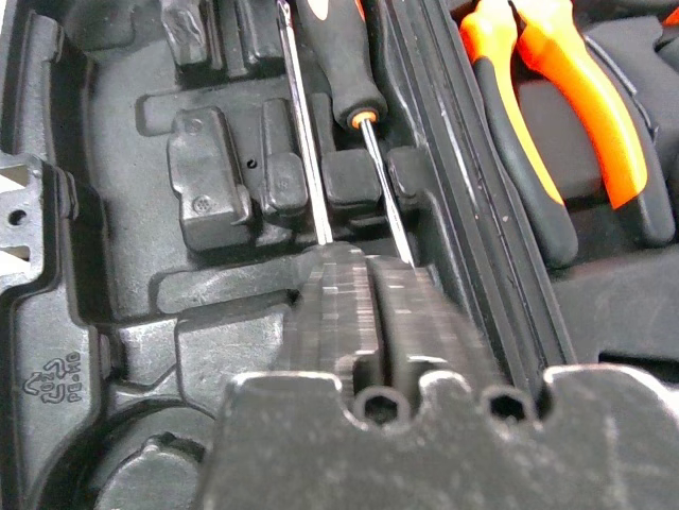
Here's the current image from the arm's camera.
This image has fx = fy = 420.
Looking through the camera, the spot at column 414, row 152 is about 139 mm away.
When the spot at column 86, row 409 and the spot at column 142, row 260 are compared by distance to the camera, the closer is the spot at column 86, row 409.
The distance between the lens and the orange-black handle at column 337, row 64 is 149 mm.
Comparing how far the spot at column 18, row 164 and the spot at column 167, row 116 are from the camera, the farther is the spot at column 167, row 116.
